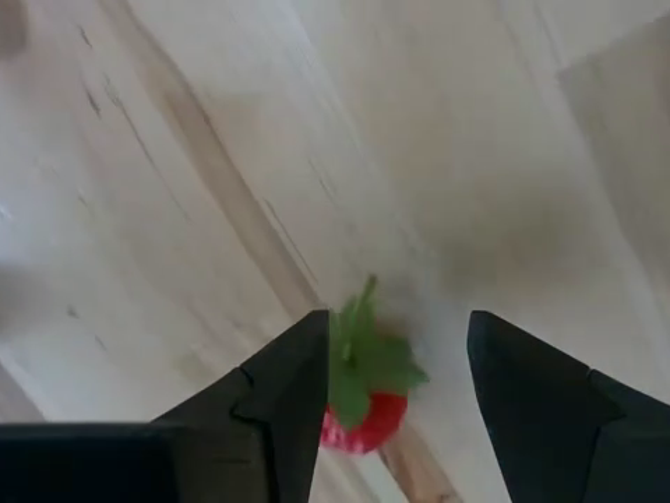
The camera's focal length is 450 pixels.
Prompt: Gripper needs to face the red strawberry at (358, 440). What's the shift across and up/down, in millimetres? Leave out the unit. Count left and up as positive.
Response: (+12, -36)

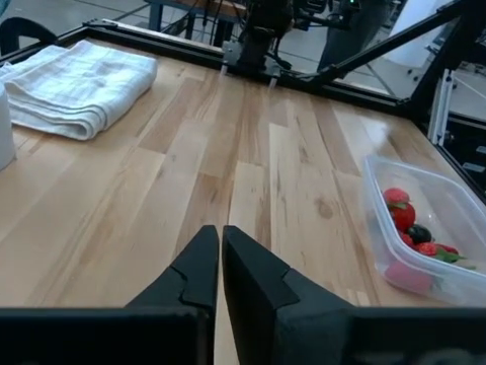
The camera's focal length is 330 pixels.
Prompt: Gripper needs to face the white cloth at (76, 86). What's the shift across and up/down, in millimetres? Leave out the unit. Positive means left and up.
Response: (+177, +29)

